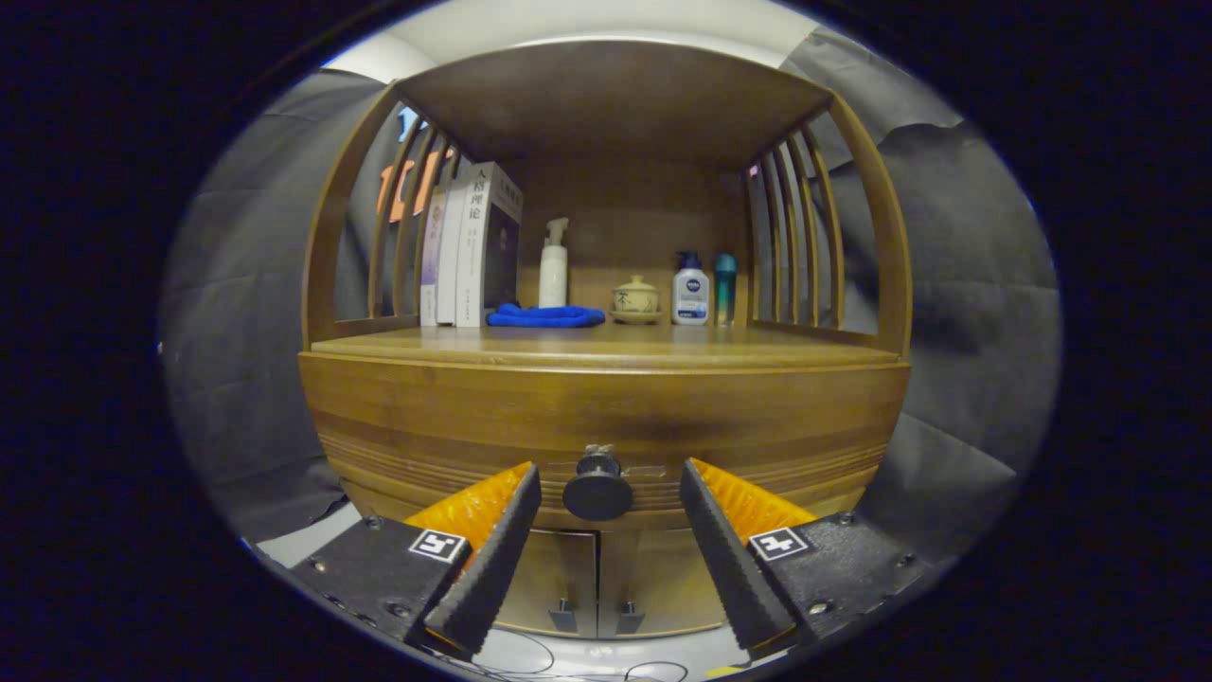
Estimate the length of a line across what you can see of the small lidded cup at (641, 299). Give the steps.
Physical size ≈ 7.5 cm
Opposite edges: (611, 298), (659, 300)
Size in pixels = √((659 − 611)² + (300 − 298)²) = 48 px
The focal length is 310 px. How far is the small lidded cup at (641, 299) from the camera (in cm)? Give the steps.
Depth = focal length × physical size ÷ size in pixels = 310 × 7.5 ÷ 48 = 48.4 cm
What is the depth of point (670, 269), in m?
0.526
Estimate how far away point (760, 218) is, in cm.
46.5
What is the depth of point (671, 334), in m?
0.325
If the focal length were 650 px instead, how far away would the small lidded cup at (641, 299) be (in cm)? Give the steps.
Depth = focal length × physical size ÷ size in pixels = 650 × 7.5 ÷ 48 = 101.6 cm
